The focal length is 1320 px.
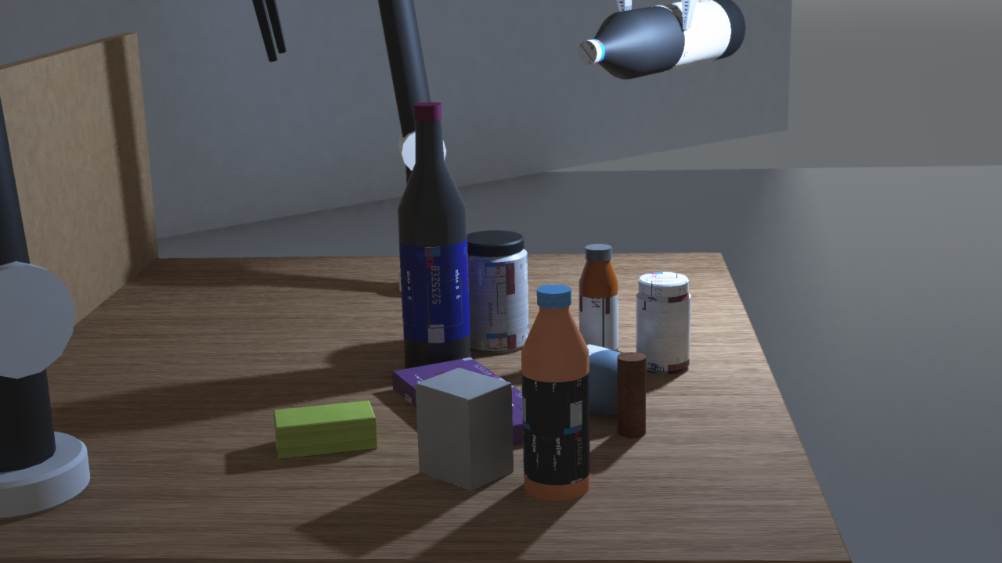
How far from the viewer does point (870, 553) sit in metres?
2.35

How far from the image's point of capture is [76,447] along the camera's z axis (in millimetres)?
1217

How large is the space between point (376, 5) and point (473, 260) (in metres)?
3.85

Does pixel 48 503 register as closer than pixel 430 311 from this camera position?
Yes

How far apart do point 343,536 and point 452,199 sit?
0.46 meters

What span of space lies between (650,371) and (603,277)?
117 mm

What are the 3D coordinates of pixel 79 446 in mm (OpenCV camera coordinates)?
(-389, 152, 1220)

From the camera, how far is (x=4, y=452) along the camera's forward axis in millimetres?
1161

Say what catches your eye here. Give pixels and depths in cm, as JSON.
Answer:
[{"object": "bottle", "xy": [555, 401], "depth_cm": 113.8}, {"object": "block", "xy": [325, 429], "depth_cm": 126.9}]

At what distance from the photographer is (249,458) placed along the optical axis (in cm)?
127.1

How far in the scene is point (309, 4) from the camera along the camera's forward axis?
5.02 metres

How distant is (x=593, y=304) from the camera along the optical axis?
148.9 centimetres

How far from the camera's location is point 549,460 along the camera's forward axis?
3.783ft

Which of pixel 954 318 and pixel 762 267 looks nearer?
pixel 954 318

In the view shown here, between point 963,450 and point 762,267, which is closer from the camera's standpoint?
point 963,450

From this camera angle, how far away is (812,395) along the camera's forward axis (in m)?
3.12

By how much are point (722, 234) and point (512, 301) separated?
3.24 meters

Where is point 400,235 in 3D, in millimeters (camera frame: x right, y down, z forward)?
(-111, -51, 1464)
